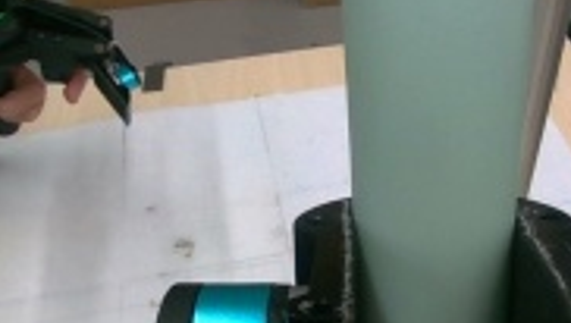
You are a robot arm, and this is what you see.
the spot at pixel (42, 202) camera depth: 583mm
viewer distance to the spot at pixel (218, 23): 2049mm
the spot at pixel (283, 161) distance to camera: 595mm
